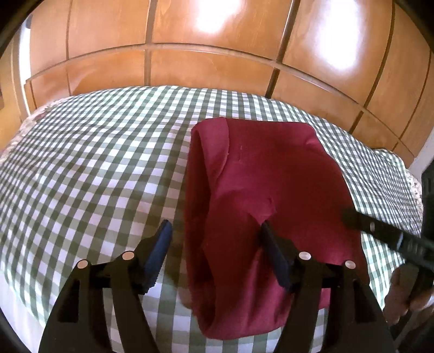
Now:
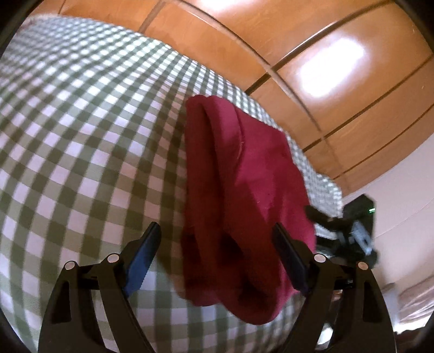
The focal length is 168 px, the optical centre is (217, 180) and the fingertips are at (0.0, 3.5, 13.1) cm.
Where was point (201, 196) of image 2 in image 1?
[193, 217]
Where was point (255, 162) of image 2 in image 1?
[248, 169]
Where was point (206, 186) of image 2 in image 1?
[198, 206]
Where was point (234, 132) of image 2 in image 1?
[221, 147]
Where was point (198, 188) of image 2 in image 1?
[191, 210]
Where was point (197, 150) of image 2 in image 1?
[191, 176]
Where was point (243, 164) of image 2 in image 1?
[226, 177]
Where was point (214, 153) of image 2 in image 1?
[206, 174]
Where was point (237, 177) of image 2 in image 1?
[217, 192]
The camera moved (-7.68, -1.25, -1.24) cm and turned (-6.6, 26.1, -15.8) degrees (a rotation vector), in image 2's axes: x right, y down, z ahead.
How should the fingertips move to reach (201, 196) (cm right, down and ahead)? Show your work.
Match in image 1: (193, 217)
Lens distortion: small
With the camera's turn undone = (193, 217) rotated by (6.6, -26.1, 15.8) degrees = (96, 181)
Parallax in x = 96 - 201 = -105 px
Pixels from centre = 96 - 217 = -121 px
Depth = (focal length * move right - pixels from centre * move ahead) / parallax = (168 * (-7.68) - (-121) * (-1.24)) / (-105) = (-1290.24 - 150.04) / (-105) = -1440.28 / (-105) = 13.7 cm
Right of the camera = (x - centre x) * depth / focal length = (201 - 217) * 13.7 / 168 = -1.3 cm
Down from the camera = (y - centre y) * depth / focal length = (196 - 180) * 13.7 / 168 = 1.3 cm
From the fingertips = (right, down, depth) - fingertips = (-1.3, 1.3, 13.7) - (0.0, 3.5, 13.1) = (-1.3, -2.2, 0.6) cm
Between the fingers? no
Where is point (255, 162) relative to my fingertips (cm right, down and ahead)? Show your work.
Match in image 1: (248, 169)
Lens distortion: small
With the camera's turn undone = (248, 169) rotated by (6.6, -26.1, 15.8) degrees = (176, 147)
Parallax in x = 176 - 255 = -79 px
Pixels from centre = 176 - 217 = -41 px
Depth = (focal length * move right - pixels from centre * move ahead) / parallax = (168 * (-7.68) - (-41) * (-1.24)) / (-79) = (-1290.24 - 50.84) / (-79) = -1341.08 / (-79) = 17.0 cm
Right of the camera = (x - centre x) * depth / focal length = (255 - 217) * 17.0 / 168 = 3.8 cm
Down from the camera = (y - centre y) * depth / focal length = (162 - 180) * 17.0 / 168 = -1.8 cm
From the fingertips = (right, down, depth) - fingertips = (3.8, -1.8, 17.0) - (0.0, 3.5, 13.1) = (3.8, -5.3, 3.9) cm
Between the fingers? no
